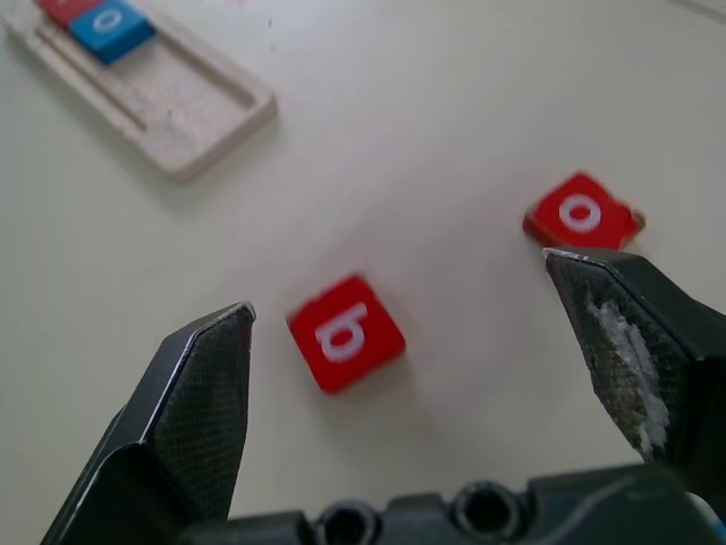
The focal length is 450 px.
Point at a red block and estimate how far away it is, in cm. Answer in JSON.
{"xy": [346, 335], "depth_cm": 14.3}
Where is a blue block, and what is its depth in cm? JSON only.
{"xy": [111, 28], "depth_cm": 21.3}
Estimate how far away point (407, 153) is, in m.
0.188
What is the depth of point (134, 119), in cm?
19.6
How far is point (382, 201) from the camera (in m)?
0.177
